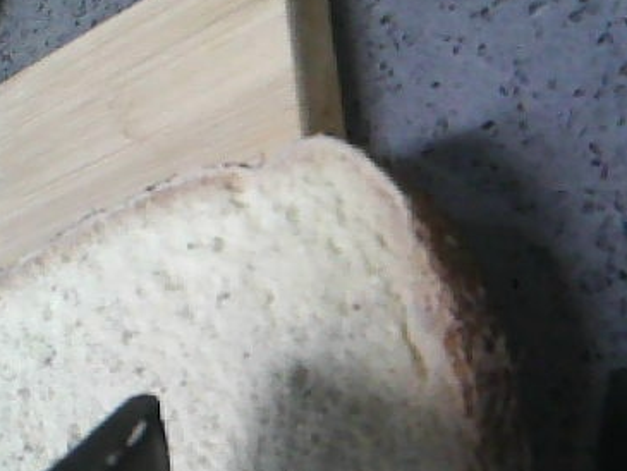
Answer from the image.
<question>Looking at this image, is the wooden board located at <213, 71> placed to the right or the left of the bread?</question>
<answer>Left</answer>
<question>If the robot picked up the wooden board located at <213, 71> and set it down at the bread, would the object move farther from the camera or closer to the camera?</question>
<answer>Closer</answer>
